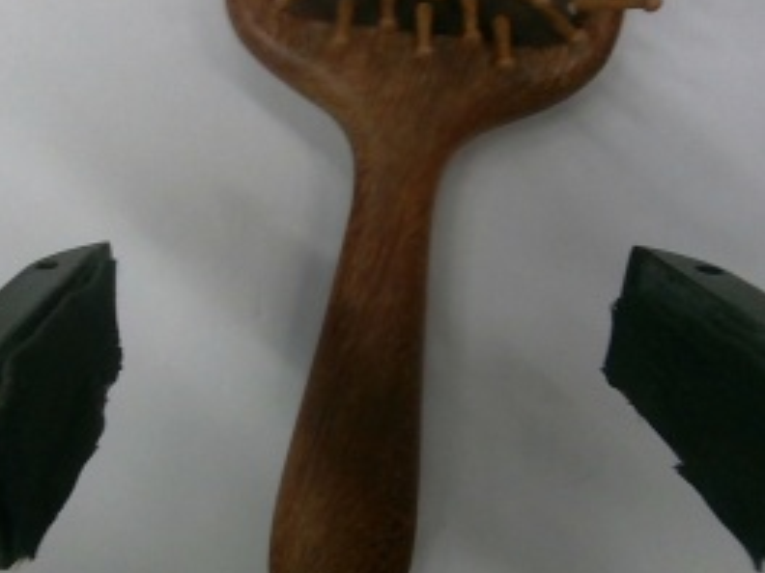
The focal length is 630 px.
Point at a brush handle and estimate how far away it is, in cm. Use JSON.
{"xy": [346, 502], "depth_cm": 12.7}
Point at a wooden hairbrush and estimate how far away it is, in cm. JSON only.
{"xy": [430, 7], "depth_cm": 11.8}
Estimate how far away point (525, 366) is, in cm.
14.2
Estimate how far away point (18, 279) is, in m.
0.083
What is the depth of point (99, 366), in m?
0.089
